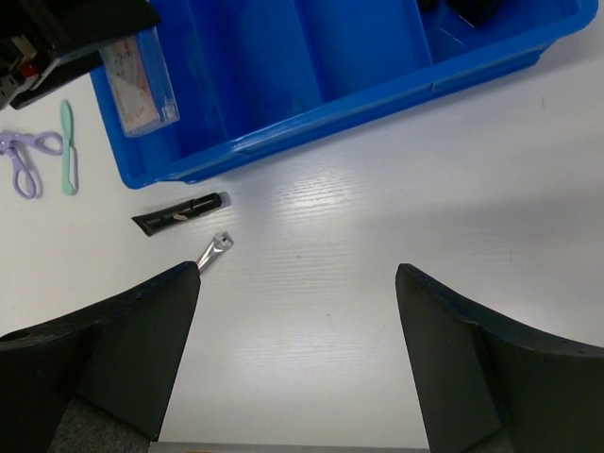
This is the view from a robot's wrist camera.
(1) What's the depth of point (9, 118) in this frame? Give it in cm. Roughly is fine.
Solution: About 43 centimeters
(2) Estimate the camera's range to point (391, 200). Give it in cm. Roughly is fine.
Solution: About 33 centimeters
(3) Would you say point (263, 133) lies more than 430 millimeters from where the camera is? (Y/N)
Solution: N
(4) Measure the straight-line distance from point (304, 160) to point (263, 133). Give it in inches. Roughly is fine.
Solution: About 3 inches
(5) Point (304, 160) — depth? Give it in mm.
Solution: About 348 millimeters
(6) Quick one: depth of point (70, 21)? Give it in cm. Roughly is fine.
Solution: About 19 centimeters
